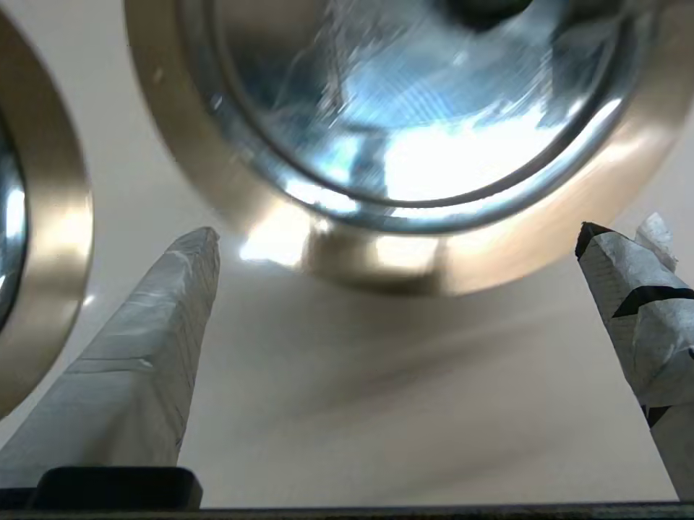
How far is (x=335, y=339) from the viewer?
275 millimetres

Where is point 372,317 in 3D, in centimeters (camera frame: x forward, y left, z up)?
(27.2, -1.5, -3.3)

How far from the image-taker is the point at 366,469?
28.4cm

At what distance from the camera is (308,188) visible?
0.257 meters

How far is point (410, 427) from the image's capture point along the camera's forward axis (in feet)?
0.916

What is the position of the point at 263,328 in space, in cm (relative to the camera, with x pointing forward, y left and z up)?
(27.7, 4.9, -4.0)

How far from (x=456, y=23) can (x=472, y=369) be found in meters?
0.191

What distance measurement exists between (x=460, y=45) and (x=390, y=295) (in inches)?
5.50

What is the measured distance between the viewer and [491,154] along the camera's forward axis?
0.816 feet

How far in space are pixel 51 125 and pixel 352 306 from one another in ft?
0.647

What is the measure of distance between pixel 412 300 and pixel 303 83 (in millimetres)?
134

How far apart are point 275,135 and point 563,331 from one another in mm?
197

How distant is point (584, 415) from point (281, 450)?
0.602 ft

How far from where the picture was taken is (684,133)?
0.248 m

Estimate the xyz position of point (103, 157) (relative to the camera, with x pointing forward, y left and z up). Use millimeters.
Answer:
(267, 137, 58)

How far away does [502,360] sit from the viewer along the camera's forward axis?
0.887ft

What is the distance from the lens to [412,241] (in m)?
0.262

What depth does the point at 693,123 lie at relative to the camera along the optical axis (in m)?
0.248
